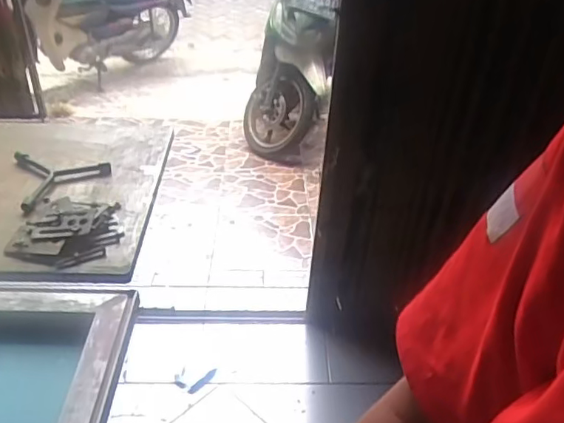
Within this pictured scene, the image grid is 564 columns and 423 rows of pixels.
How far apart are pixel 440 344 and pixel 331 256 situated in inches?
55.27

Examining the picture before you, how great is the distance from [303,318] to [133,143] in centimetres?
110.5

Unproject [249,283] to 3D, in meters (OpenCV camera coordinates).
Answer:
(-0.118, 0.263, 2.047)

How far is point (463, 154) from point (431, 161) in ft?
0.30

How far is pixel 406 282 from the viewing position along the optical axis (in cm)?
191.2

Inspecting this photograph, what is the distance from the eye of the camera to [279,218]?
2.48 meters

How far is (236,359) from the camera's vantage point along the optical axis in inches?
68.86

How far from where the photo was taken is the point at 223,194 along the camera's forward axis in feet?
8.72

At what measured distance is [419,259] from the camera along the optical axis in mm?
1855

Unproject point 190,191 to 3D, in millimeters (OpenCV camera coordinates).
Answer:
(-437, -93, 2678)

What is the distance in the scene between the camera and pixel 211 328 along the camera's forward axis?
72.74 inches

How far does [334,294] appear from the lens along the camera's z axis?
1.84m

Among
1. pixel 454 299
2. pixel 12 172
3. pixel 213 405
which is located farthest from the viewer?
pixel 213 405

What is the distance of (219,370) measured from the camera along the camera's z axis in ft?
5.62

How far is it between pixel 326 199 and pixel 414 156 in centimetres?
26.7

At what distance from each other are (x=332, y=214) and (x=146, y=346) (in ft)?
2.36

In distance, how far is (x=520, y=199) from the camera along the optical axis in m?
0.30

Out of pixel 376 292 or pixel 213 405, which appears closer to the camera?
pixel 213 405

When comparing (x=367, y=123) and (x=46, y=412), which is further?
(x=367, y=123)

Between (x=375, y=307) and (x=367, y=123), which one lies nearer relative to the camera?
(x=367, y=123)

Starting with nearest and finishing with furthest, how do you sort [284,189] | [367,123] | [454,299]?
[454,299] < [367,123] < [284,189]

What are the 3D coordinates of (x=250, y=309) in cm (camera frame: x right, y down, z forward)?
(-10.9, 33.7, 193.7)

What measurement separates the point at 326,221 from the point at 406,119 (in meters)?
0.37
